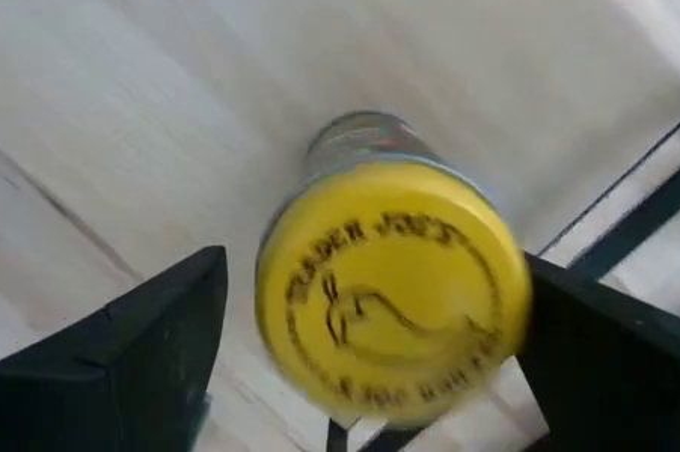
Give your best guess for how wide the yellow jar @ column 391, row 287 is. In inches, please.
That'd be about 1.9 in.
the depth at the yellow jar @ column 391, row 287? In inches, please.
It's roughly 3.3 in from the lens.
